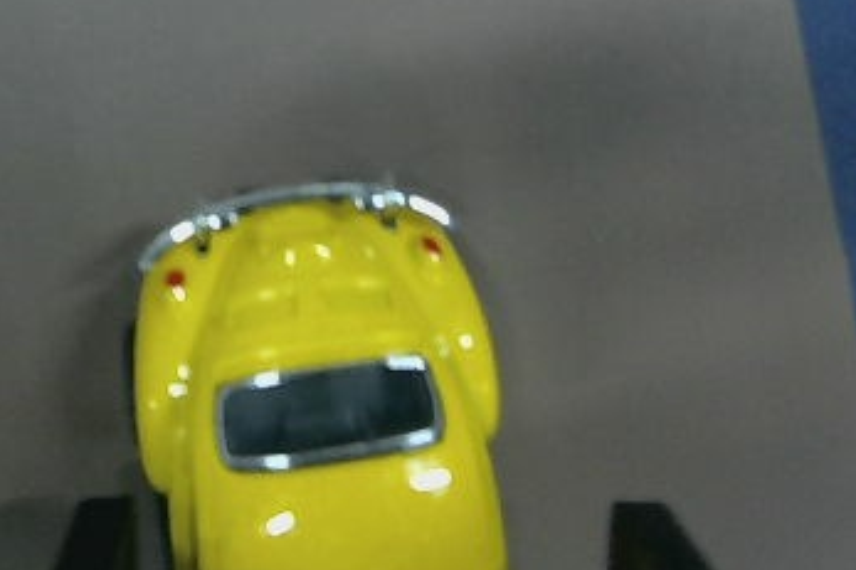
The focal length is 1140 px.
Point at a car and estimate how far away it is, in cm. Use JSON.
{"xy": [316, 391], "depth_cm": 13.7}
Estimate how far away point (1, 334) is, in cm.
16.3
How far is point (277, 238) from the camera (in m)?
0.15
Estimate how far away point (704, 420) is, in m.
0.18
